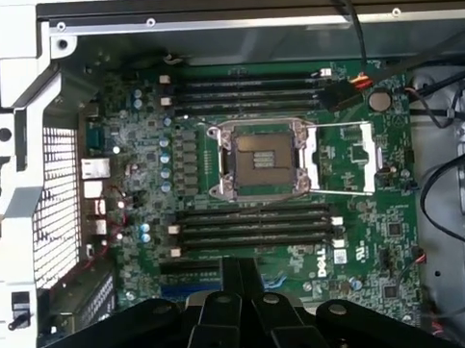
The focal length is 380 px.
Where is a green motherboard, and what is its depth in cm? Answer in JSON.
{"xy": [233, 165], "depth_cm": 35.7}
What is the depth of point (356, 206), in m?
0.357
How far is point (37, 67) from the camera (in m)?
0.212
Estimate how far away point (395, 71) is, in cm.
23.4
